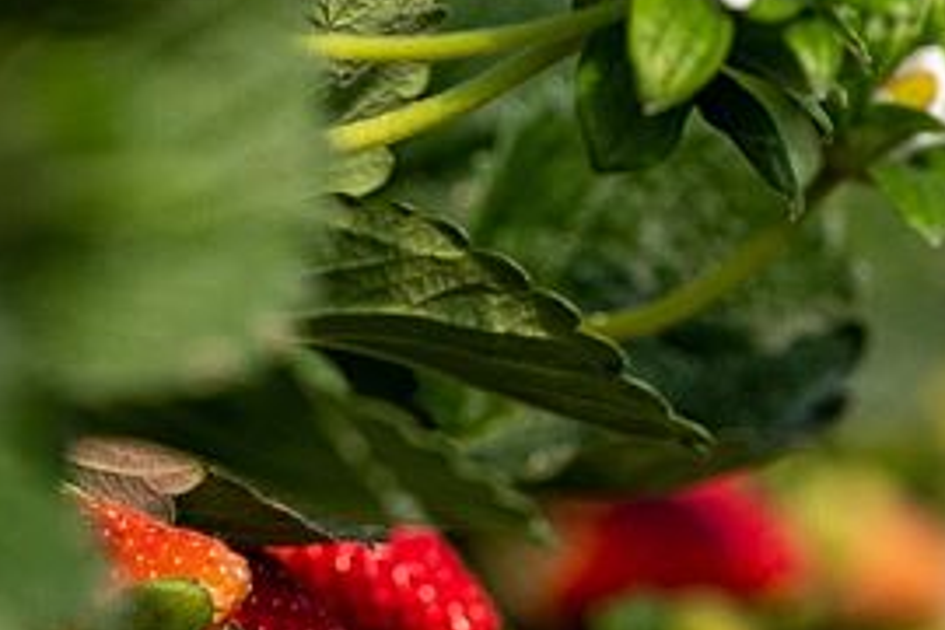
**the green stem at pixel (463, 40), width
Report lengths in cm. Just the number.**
0.3

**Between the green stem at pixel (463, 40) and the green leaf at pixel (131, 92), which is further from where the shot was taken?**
green stem

